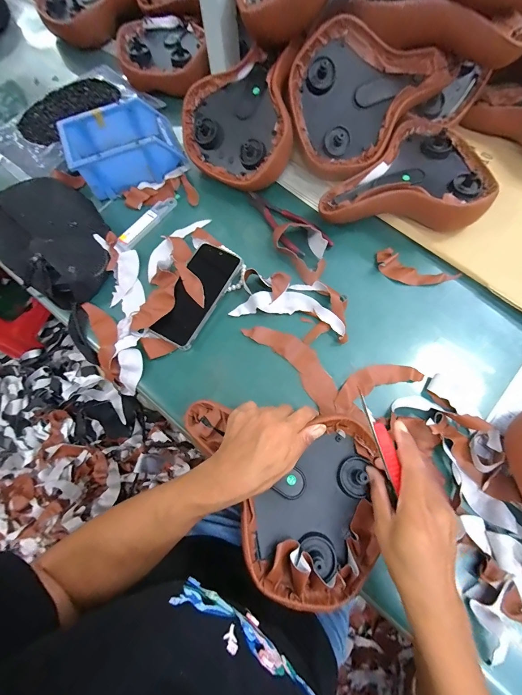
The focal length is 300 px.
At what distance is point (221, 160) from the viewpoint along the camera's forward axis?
51.5 centimetres

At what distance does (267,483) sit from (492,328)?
0.386 m

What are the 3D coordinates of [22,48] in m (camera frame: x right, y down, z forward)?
(-0.587, -0.737, 0.735)

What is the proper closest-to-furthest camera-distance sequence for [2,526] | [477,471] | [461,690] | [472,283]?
[461,690] → [477,471] → [472,283] → [2,526]

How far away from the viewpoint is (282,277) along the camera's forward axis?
436 mm

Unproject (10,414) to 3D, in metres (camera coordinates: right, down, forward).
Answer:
(-0.871, 0.233, 1.041)

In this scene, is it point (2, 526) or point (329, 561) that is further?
point (2, 526)

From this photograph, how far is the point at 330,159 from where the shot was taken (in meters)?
0.472

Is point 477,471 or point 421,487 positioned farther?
point 477,471

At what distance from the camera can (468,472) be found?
354mm

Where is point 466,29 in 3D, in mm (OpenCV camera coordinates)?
(277, -429, 403)

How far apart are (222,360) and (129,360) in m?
0.128

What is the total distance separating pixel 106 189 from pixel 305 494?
0.573 m

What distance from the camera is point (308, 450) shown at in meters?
0.332

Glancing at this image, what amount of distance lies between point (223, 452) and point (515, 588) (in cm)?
33.8

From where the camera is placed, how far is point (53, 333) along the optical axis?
1.294 metres

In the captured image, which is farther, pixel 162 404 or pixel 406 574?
pixel 162 404

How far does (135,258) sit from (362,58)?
445 millimetres

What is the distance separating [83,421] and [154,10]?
1.022 meters

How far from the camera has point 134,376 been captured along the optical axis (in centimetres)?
42.1

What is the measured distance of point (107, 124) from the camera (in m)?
0.523

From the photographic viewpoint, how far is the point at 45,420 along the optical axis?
3.009 ft

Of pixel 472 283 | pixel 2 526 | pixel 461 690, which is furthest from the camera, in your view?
pixel 2 526
